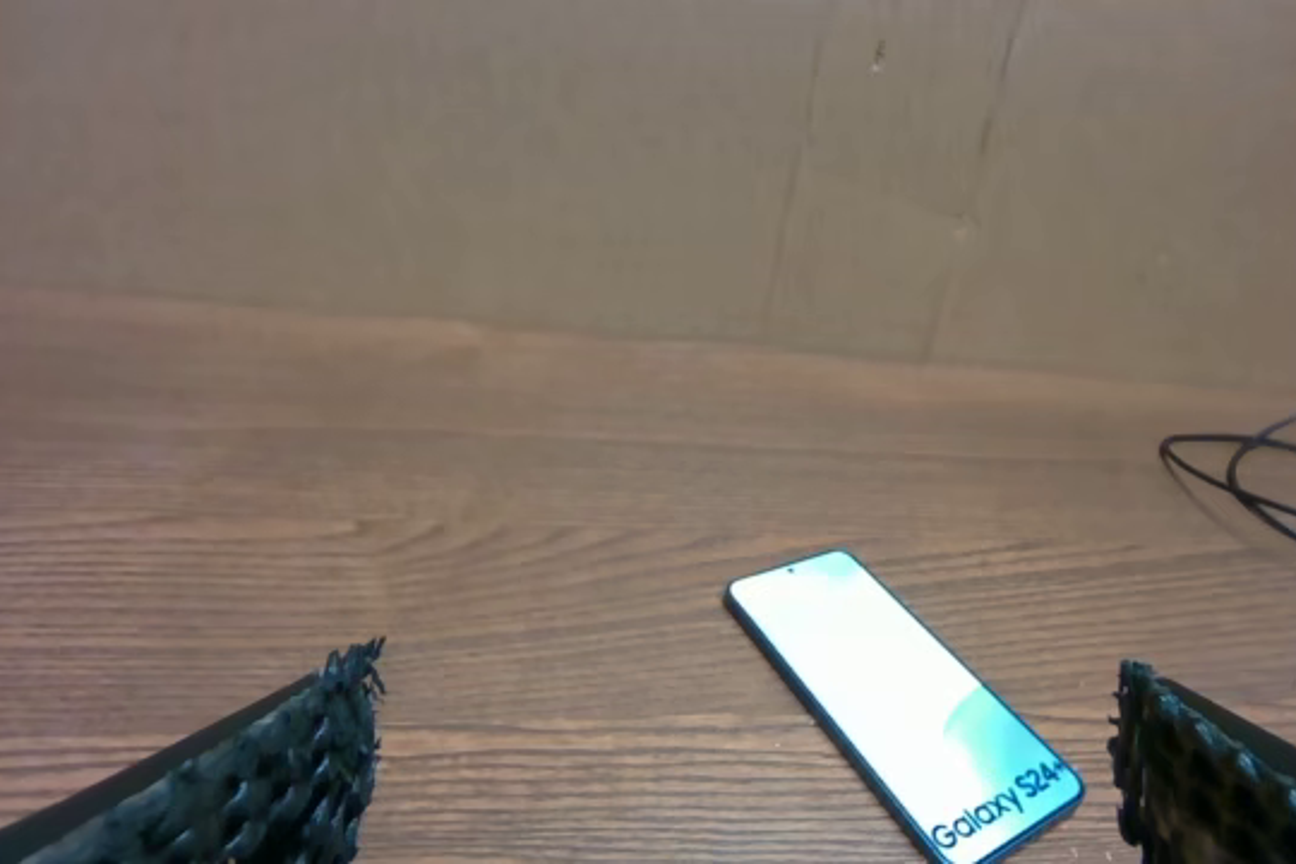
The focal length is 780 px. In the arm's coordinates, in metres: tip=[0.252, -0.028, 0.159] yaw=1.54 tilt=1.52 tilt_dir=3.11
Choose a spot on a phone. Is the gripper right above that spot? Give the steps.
Phone: at (968, 776)
Where the gripper would land: below the image
Error right in the image ≈ 0.112 m
Error up in the image ≈ 0.130 m
Image right, in the arm's axes = (cos(yaw), sin(yaw)) = (cos(1.54), sin(1.54)) = (0.031, 1.000)
Image up, in the arm's axes = (-sin(yaw), cos(yaw)) = (-1.000, 0.031)
Move = error right × image right + error up × image up = 0.112 × (0.031, 1.000) + 0.130 × (-1.000, 0.031) = (-0.127, 0.116) m
Target = tip + move = (0.252, -0.028) + (-0.127, 0.116) = (0.125, 0.088) m
Distance to move = √((-0.127)² + 0.116²) = 0.172 m
Lined up (within 0.02 m)? 0.172 ≥ 0.02, so no
